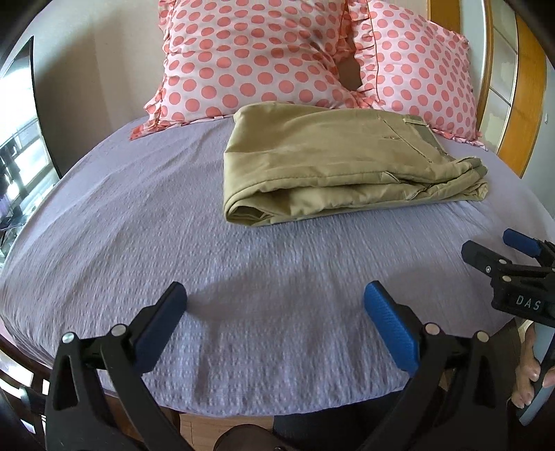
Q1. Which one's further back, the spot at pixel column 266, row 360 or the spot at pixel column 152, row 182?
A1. The spot at pixel column 152, row 182 is the farther one.

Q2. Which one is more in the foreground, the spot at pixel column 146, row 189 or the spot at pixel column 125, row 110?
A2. The spot at pixel column 146, row 189, I think.

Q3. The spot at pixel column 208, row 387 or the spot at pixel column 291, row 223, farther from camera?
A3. My answer is the spot at pixel column 291, row 223.

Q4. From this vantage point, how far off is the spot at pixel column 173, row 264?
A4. Close to 13.0 cm.

